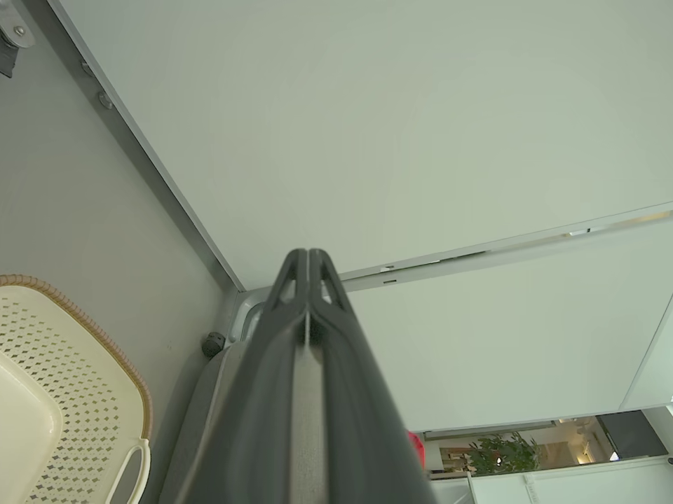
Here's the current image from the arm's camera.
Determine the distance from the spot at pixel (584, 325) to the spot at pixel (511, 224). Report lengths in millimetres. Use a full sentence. A string stretched from the spot at pixel (584, 325) to the spot at pixel (511, 224) would measure 499mm.
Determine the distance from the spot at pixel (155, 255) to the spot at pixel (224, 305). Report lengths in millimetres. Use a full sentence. A string stretched from the spot at pixel (155, 255) to the spot at pixel (224, 305) would measure 302mm.
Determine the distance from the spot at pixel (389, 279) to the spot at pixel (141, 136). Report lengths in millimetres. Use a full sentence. A string stretched from the spot at pixel (389, 279) to the spot at pixel (141, 136) would measure 698mm.
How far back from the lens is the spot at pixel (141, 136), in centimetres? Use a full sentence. Looking through the camera, the spot at pixel (141, 136) is about 66.2cm away.
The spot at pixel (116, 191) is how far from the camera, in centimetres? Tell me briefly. The spot at pixel (116, 191) sits 65.5cm from the camera.
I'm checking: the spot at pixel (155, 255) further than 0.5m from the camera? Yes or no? Yes
